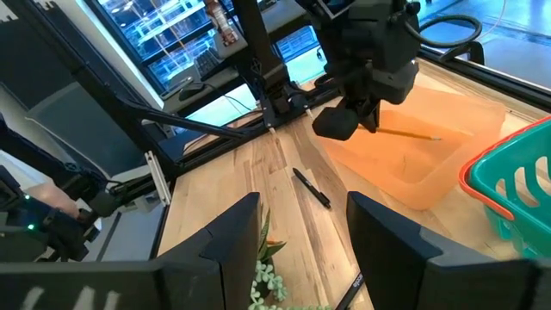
Sweeping upward from the bottom border of the picture, would the plant at <270, 246> be reached before the pen at <318, 194>?
A. no
B. yes
Answer: B
After mirroring the image top-to-bottom, on which side of the gripper, left or right, would the pen at <318, 194> sit?
A. left
B. right
Answer: B
